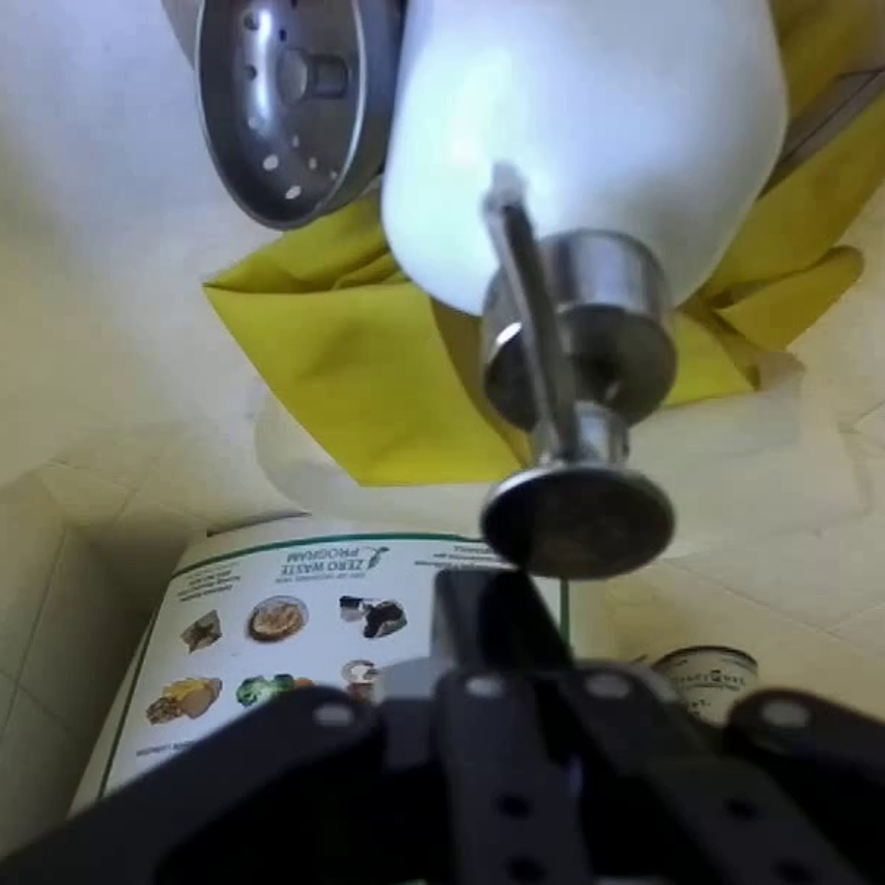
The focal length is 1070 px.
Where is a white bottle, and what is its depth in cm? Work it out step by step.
Pixel: (619, 93)
Edges: (387, 156), (777, 156)
Size in the image = 777 − 387 = 390 px
True size ≈ 7.1 cm
Depth = focal length × true size ÷ size in the image = 1070 × 7.1 ÷ 390 = 19.5 cm
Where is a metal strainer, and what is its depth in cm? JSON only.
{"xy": [293, 56], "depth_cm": 29.4}
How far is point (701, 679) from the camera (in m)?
0.57
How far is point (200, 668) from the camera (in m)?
0.46
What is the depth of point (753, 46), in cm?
19.4
